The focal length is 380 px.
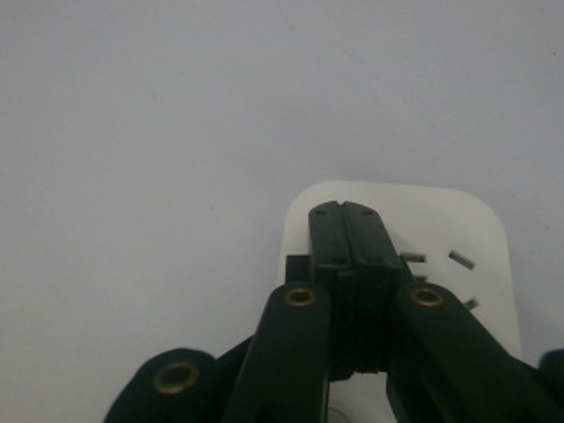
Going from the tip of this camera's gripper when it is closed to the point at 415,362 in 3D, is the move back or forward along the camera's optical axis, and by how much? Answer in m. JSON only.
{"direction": "back", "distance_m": 0.051}

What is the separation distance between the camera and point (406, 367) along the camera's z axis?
0.211 feet

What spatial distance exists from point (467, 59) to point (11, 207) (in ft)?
0.718

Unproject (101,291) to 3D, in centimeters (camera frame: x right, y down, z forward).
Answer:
(-6.7, 3.0, 14.5)

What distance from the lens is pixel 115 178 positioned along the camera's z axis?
0.546 feet

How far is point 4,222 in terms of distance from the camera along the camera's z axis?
6.30 inches

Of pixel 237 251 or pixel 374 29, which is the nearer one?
pixel 237 251

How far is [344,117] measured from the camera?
0.570 feet

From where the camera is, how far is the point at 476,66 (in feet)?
0.600

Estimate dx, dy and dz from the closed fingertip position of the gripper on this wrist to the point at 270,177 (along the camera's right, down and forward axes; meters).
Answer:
(-0.019, -0.021, 0.050)

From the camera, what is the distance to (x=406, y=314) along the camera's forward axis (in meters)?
0.064

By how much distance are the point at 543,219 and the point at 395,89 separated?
0.281 feet

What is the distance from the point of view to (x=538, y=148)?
161mm

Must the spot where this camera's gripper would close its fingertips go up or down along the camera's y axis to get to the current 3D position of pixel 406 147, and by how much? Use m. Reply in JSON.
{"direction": "up", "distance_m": 0.035}

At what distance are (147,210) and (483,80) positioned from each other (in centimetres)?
16.6

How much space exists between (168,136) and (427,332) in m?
0.147

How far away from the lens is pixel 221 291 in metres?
0.142

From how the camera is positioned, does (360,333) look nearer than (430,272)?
Yes

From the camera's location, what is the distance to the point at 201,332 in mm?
136

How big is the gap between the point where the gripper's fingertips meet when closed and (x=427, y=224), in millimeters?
30

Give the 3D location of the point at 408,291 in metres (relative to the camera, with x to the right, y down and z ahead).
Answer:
(0.023, 0.015, 0.069)

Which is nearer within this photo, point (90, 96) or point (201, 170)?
point (201, 170)

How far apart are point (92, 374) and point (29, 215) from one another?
72 millimetres

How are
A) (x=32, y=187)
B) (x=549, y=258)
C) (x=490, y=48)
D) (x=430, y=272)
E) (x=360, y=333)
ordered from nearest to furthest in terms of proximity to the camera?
(x=360, y=333)
(x=430, y=272)
(x=549, y=258)
(x=32, y=187)
(x=490, y=48)

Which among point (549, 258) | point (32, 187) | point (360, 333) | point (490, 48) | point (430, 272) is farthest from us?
point (490, 48)

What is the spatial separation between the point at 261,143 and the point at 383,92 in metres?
0.063

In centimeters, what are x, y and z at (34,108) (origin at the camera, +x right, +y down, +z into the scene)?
(-11.7, -4.9, 18.6)
